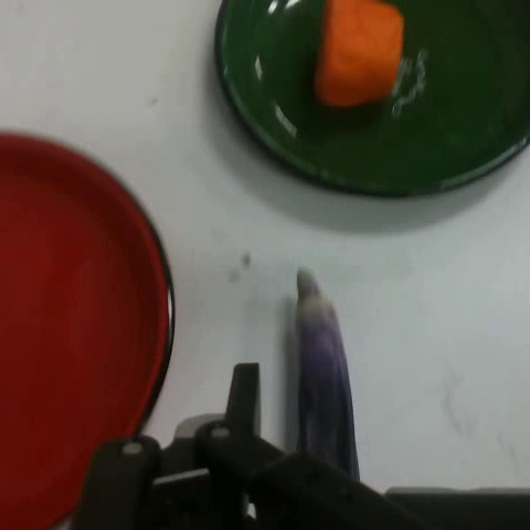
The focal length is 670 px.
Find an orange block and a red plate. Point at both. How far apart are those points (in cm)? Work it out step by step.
Orange block: pixel (359, 50), depth ≈ 39.9 cm
Red plate: pixel (41, 332), depth ≈ 39.6 cm
Offset across the image ≈ 25.2 cm
Depth offset = 39.9 - 39.6 = 0.3 cm
Straight-line distance = √(offset across the image² + depth offset²) = √(25.2² + 0.3²) = 25.2 cm
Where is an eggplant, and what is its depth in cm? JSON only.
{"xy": [326, 377], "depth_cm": 35.5}
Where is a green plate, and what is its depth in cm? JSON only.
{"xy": [470, 133], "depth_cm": 43.4}
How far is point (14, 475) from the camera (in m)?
0.369
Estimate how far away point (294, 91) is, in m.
0.449
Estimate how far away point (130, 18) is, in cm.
47.7
